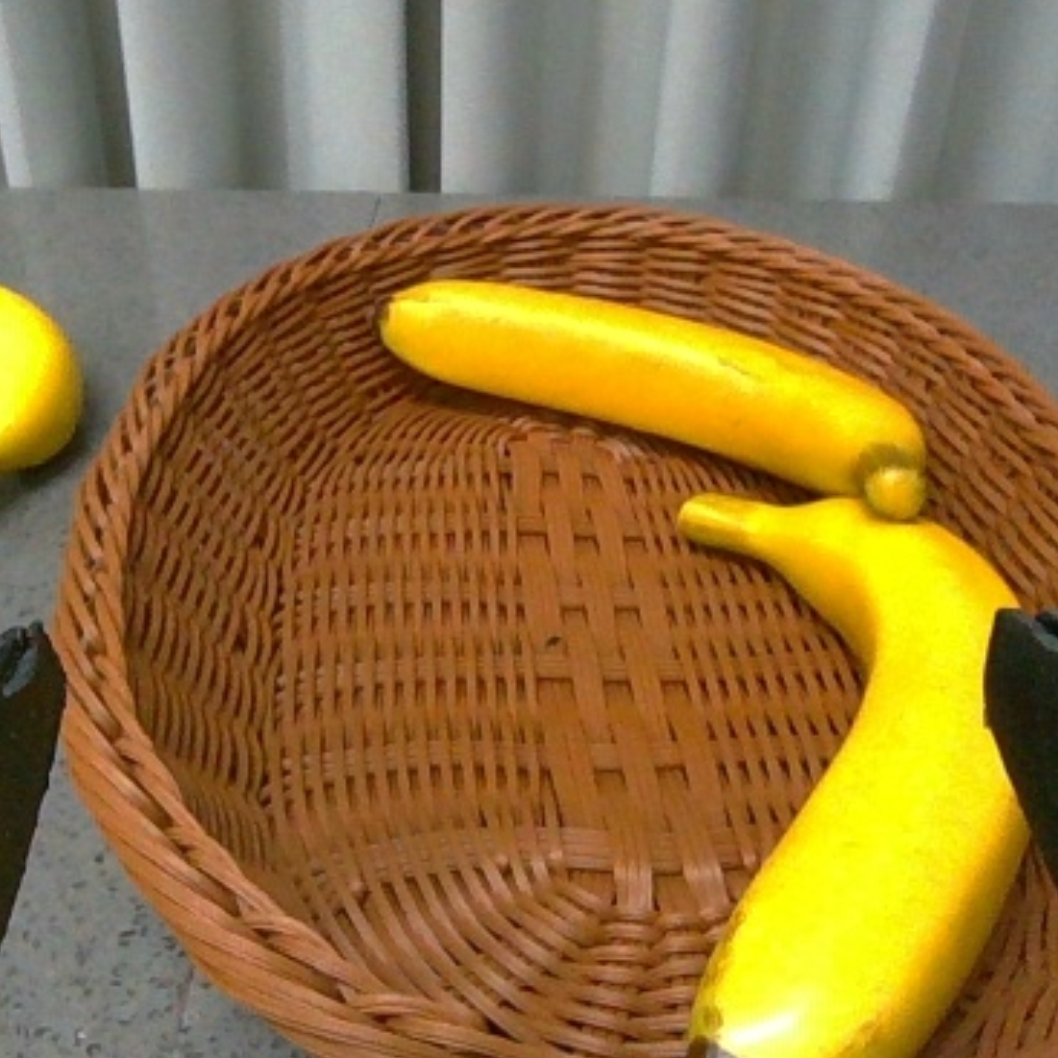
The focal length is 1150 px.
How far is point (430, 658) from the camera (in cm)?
30.6
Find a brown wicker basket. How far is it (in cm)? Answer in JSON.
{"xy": [442, 748], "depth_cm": 27.9}
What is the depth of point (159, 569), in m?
0.283
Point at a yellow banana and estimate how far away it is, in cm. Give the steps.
Pixel: (725, 390)
Edge pixels: (397, 297), (924, 458)
Apparent size = sqrt((924 - 397)^2 + (458 - 297)^2) = 551 px
Physical size ≈ 17.6 cm
Distance = focal length * physical size / apparent size = 1150 * 17.6 / 551 = 36.7 cm
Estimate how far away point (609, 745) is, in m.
0.281
